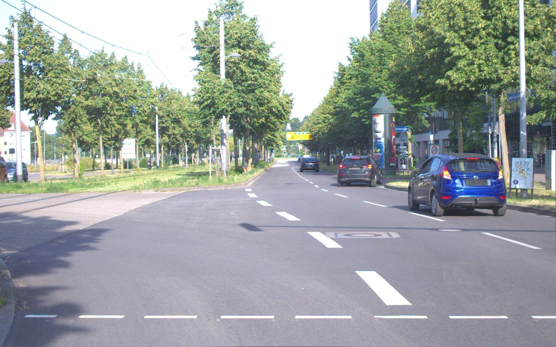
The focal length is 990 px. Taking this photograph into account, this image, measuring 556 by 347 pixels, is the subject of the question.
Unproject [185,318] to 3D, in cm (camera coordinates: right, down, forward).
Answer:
(-83, 135, 906)

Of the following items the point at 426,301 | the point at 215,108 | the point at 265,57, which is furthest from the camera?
the point at 265,57

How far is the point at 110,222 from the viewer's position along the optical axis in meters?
20.9

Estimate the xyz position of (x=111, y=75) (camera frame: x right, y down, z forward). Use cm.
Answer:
(-1328, -760, 7981)

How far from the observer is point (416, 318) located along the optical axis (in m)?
9.09

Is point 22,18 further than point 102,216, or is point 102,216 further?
point 22,18

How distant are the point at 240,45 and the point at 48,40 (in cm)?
1143

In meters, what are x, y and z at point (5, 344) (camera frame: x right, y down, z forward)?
(-2.14, 1.37, 7.85)

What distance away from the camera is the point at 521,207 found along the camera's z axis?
1003 inches

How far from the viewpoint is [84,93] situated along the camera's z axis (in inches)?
2761

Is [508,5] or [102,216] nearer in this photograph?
[102,216]

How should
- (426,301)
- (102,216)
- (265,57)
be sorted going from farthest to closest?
1. (265,57)
2. (102,216)
3. (426,301)

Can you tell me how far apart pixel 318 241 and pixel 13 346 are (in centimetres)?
914

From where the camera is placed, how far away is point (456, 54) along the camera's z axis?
38.6m

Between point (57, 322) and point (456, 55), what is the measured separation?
32.3 meters

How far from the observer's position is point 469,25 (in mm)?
36593

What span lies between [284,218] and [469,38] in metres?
17.6

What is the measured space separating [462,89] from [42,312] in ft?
104

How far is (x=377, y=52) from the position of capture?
6861 centimetres

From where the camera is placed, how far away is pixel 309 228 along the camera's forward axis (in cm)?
1916

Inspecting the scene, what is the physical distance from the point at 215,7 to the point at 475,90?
2393 centimetres

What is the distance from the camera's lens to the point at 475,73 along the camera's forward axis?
3706 cm

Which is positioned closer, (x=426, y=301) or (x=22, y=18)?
(x=426, y=301)
